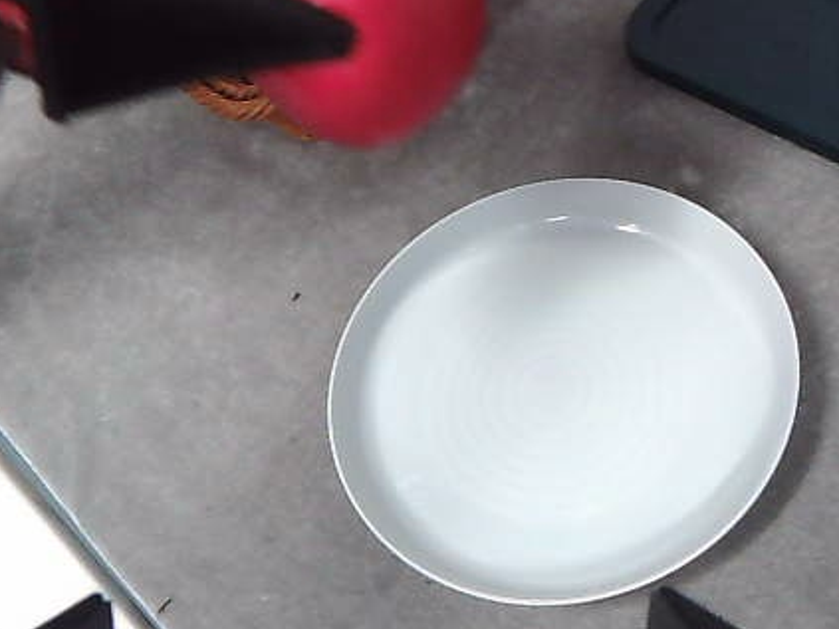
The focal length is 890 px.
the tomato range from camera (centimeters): 25.8
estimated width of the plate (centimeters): 18.5
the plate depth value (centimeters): 36.7
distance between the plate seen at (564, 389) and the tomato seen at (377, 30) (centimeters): 16.7
